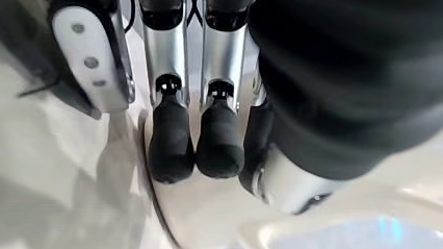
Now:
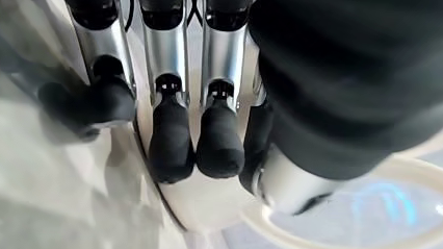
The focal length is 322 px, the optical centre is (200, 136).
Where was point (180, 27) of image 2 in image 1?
on the gripper
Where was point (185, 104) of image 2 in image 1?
on the gripper
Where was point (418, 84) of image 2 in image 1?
on the gripper
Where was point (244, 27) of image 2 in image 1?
on the gripper
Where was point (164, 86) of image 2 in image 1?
on the gripper
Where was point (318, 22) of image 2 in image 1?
on the gripper
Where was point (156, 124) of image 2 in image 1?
on the gripper
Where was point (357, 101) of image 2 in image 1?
on the gripper
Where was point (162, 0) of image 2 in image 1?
on the gripper
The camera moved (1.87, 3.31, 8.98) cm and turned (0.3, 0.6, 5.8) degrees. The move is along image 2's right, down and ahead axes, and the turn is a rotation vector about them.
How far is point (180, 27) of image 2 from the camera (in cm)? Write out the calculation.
In image 1: it moves with the camera, so can't triangulate
Depth by eye ~ 12.7 cm
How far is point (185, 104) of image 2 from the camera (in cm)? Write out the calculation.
In image 1: it moves with the camera, so can't triangulate
Depth by eye ~ 14.1 cm
